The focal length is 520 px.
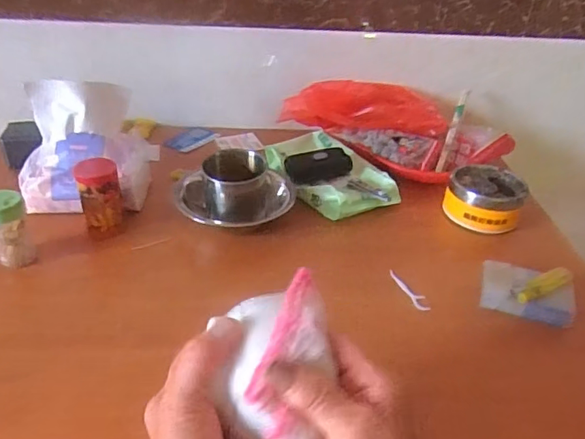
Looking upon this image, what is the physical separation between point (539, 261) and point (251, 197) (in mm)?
359

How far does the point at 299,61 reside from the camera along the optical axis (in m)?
0.886

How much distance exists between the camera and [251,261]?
25.56 inches

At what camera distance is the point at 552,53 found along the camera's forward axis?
849mm

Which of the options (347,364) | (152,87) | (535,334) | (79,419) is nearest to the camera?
(347,364)

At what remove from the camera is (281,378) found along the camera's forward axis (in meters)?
0.296

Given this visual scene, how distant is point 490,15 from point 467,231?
0.375 metres

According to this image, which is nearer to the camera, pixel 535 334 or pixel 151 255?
pixel 535 334

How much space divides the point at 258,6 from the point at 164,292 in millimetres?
480

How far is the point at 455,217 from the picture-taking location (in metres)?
0.698

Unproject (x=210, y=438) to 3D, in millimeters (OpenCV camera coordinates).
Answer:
(-48, 128, 305)

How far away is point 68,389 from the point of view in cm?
46.0

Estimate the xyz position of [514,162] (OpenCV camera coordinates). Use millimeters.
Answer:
(440, -113, 1031)

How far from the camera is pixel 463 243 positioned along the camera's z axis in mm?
670

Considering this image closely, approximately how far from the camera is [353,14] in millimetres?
826

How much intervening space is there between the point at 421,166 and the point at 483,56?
254 millimetres

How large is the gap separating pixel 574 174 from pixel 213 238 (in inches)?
30.88

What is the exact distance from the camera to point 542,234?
2.225 ft

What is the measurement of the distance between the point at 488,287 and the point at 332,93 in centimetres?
39.7

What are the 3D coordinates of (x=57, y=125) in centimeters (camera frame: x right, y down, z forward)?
(-30.5, -12.2, 67.5)

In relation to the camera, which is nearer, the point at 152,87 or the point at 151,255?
the point at 151,255

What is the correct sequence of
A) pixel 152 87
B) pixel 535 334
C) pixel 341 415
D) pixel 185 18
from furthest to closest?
pixel 152 87 > pixel 185 18 > pixel 535 334 > pixel 341 415

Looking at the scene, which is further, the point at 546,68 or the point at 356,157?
the point at 546,68
